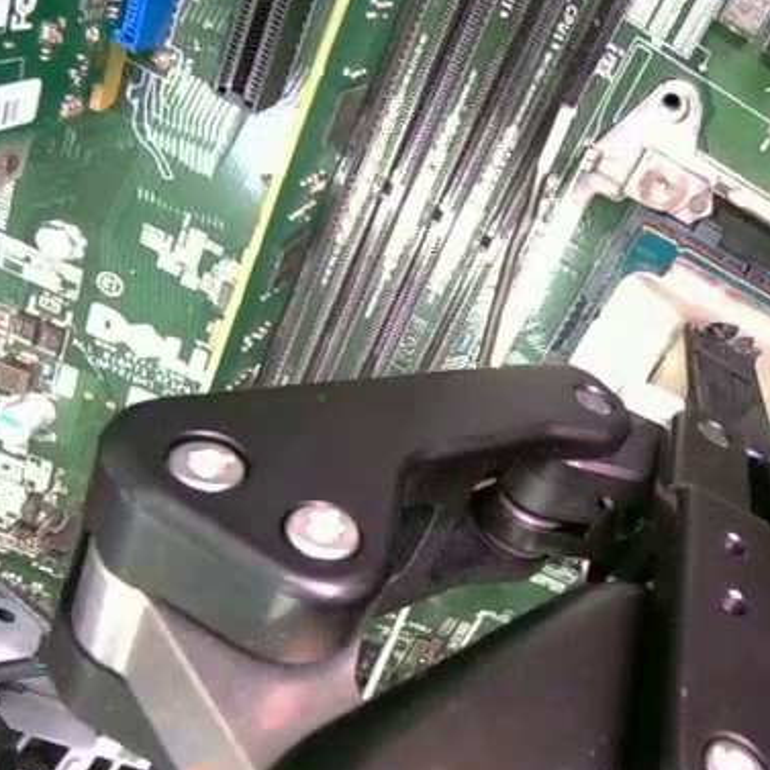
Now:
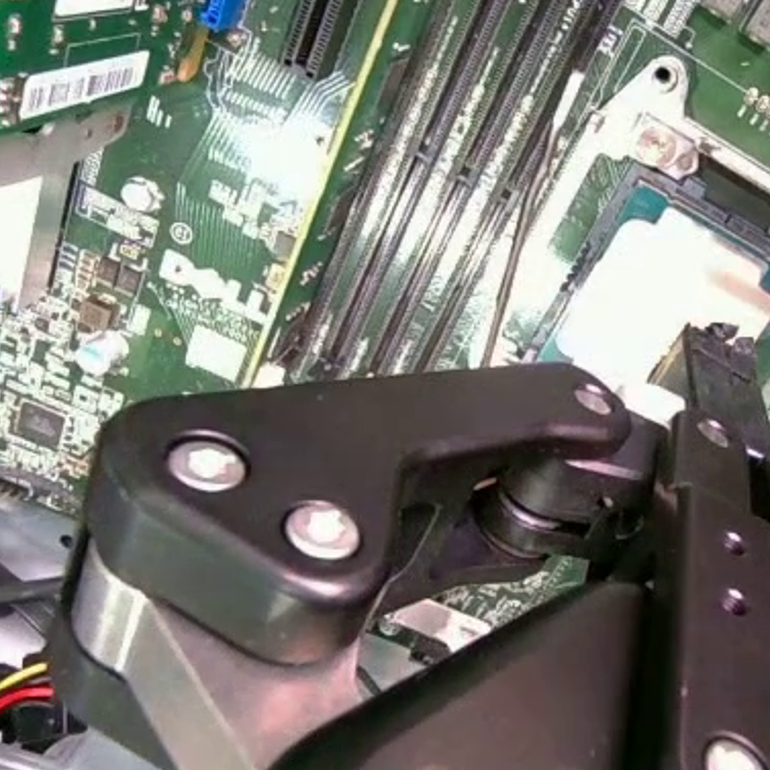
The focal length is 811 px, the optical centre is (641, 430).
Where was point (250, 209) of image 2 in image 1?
[188, 256]
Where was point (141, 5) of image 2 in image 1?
[21, 23]
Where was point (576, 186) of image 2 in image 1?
[569, 232]
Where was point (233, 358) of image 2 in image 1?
hidden
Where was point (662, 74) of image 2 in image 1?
[671, 101]
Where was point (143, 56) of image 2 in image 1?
[33, 85]
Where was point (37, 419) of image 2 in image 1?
out of view
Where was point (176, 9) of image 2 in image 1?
[76, 26]
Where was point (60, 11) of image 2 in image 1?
out of view
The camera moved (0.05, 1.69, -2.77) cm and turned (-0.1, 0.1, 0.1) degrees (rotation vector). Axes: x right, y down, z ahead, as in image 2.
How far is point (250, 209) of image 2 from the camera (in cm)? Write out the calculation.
In image 1: (188, 256)
Lens distortion: small
With the camera's turn undone = (188, 256) rotated by (0.1, -0.1, -0.1) degrees = (186, 255)
Shift in x = 186 - 250 = -64 px
Pixels from centre = 186 - 641 = -455 px
Depth = (focal length × move right - pixels from centre × move ahead) / shift = (811 × 0.05 - (-455) × (-2.77)) / (-64) = (40.55 - 1260.35) / (-64) = -1219.8 / (-64) = 19.1 cm
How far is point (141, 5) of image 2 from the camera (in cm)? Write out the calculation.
In image 1: (21, 23)
Lens distortion: too large to triangulate
Estimated depth ≈ 13.6 cm
